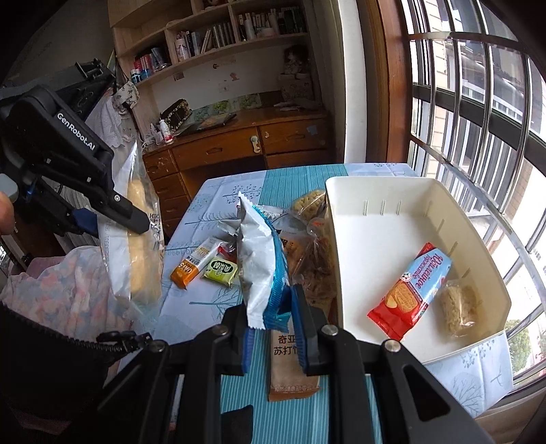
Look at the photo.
distance between the white bin at pixel (369, 191) and the tan cracker pack at pixel (290, 369) (m):
0.328
distance between the red-and-blue biscuit pack at pixel (410, 290) and the blue patterned cloth at pixel (218, 205) (m):
0.461
distance between the blue-and-silver snack packet at pixel (259, 260) and the green packet at pixel (221, 272) (m):
0.253
distance between the orange oat bar at pixel (190, 266) and pixel (253, 398) (m):
0.244
distance between pixel (406, 139) and pixel (394, 225) (m):
0.496
distance between pixel (207, 261) and pixel (133, 129) (m):
1.368
the blue-and-silver snack packet at pixel (259, 260) depth value (m):
0.102
the blue patterned cloth at pixel (218, 205) z distance from camera (m):
0.520
